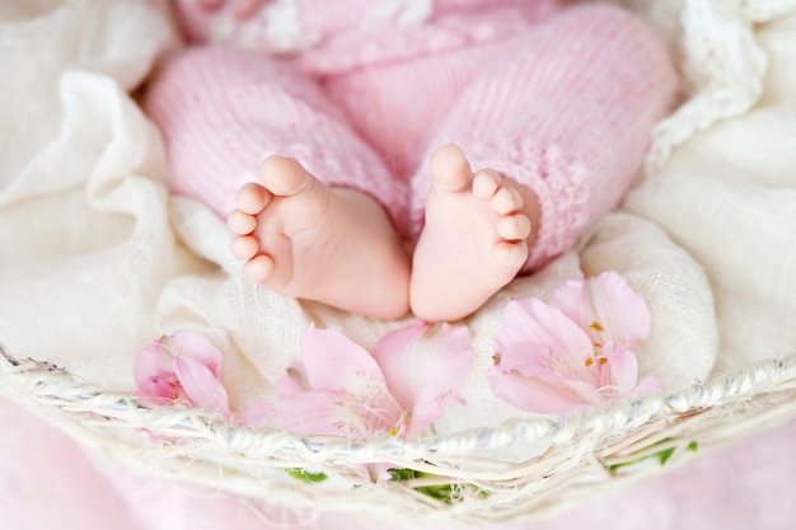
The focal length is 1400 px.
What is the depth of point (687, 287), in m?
0.47
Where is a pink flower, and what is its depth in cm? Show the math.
Position in the image: (374, 381)
Endpoints: (280, 402), (471, 361)
Size in pixels = sqrt((471 - 280)^2 + (402 - 361)^2) = 195 px
Actual size ≈ 6.3 cm
Distance from the camera = focal length * actual size / size in pixels = 1400 * 6.3 / 195 = 45.2 cm
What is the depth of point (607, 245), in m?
0.51
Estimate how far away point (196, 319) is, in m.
0.49
